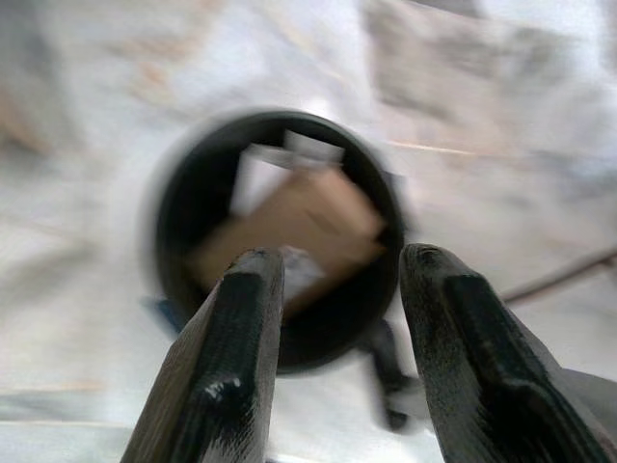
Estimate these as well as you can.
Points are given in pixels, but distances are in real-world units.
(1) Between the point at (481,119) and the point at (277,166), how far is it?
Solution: Roughly 566 millimetres in a straight line.
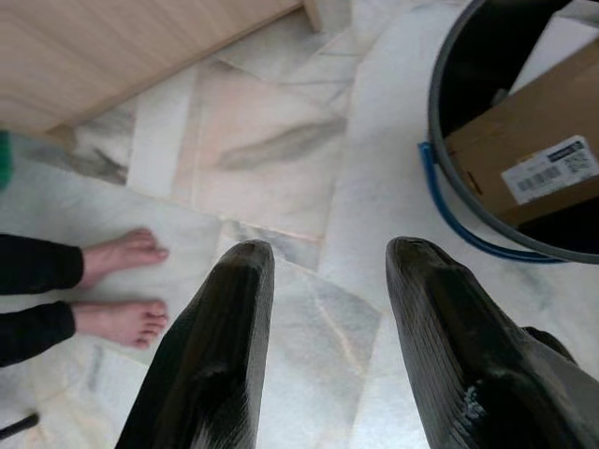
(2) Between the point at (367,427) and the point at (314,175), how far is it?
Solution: Roughly 431 millimetres in a straight line.
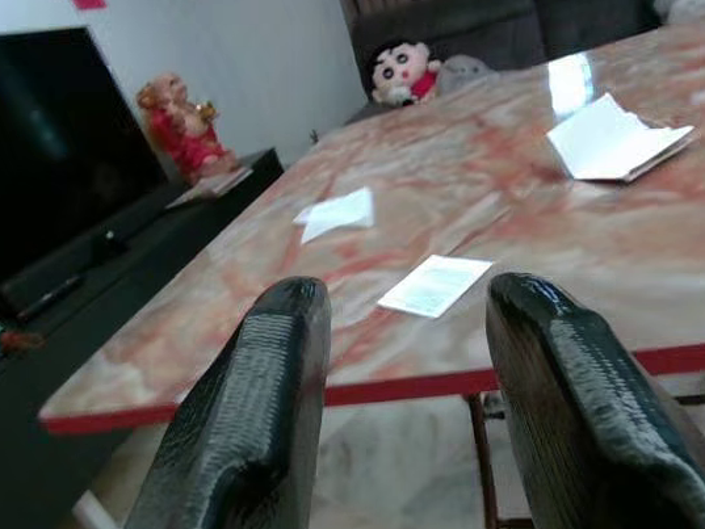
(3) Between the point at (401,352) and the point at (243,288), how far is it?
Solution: Roughly 232 millimetres in a straight line.
